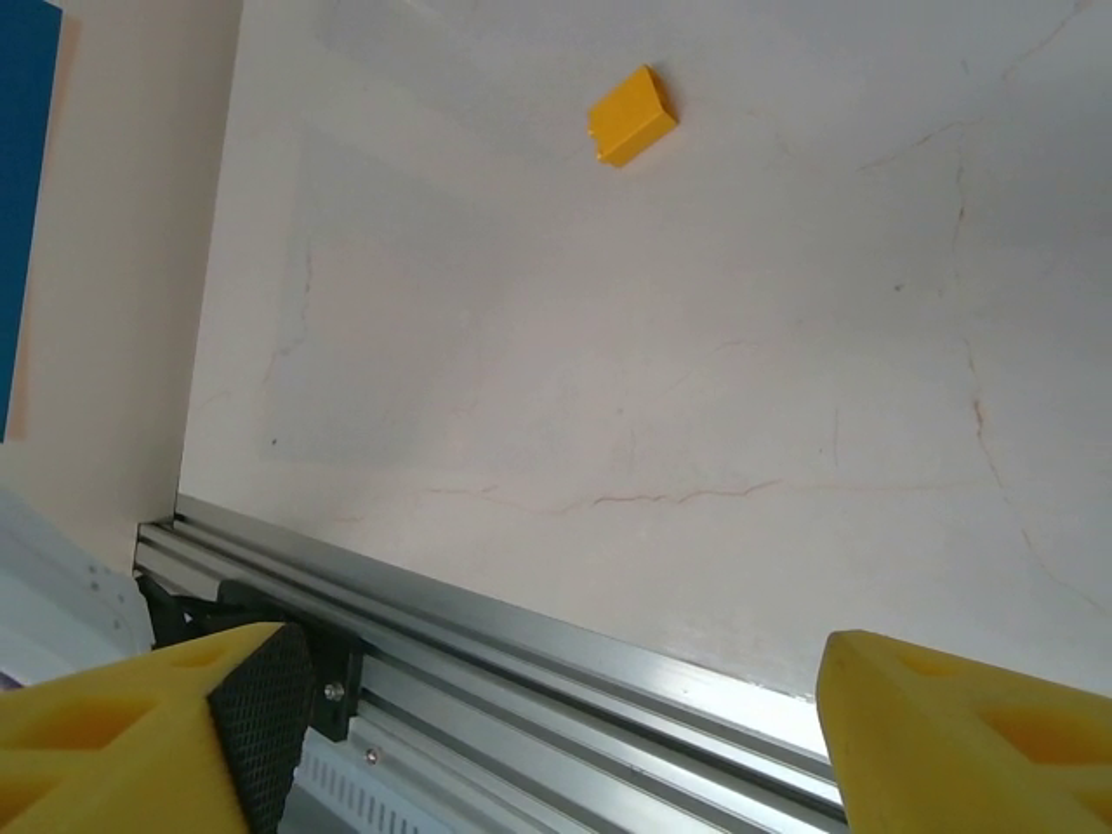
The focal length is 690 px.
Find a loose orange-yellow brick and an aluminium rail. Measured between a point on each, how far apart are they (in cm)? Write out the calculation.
Loose orange-yellow brick: pixel (631, 115), depth ≈ 33.7 cm
Aluminium rail: pixel (574, 652), depth ≈ 34.8 cm
Offset across the image ≈ 27.1 cm
Depth offset = 34.8 − 33.7 = 1.1 cm
Distance = √(offset across the image² + depth offset²) = √(27.1² + 1.1²) = 27.1 cm
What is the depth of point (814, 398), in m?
0.281
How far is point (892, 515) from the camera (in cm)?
25.8
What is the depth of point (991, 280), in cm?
24.4
